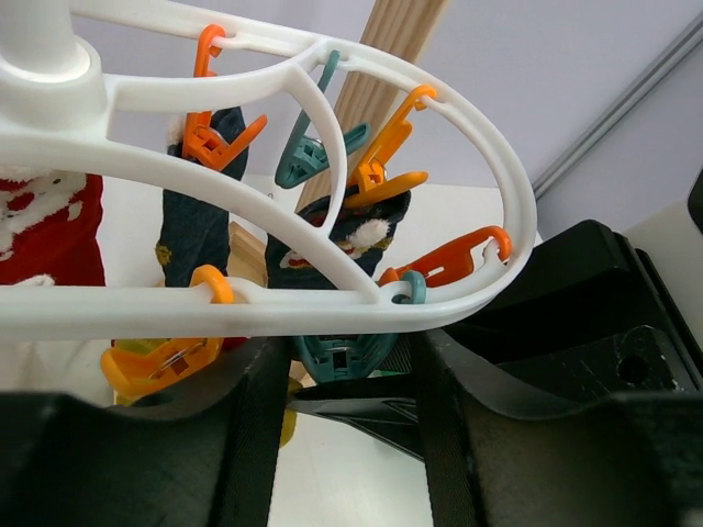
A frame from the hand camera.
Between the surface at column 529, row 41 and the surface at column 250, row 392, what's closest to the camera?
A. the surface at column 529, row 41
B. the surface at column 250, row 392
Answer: B. the surface at column 250, row 392
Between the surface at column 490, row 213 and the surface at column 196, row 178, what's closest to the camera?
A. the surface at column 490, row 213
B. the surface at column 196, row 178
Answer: B. the surface at column 196, row 178
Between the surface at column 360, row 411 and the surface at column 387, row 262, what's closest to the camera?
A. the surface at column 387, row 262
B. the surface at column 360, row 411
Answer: B. the surface at column 360, row 411
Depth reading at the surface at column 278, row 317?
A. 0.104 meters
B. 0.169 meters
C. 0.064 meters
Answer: A. 0.104 meters
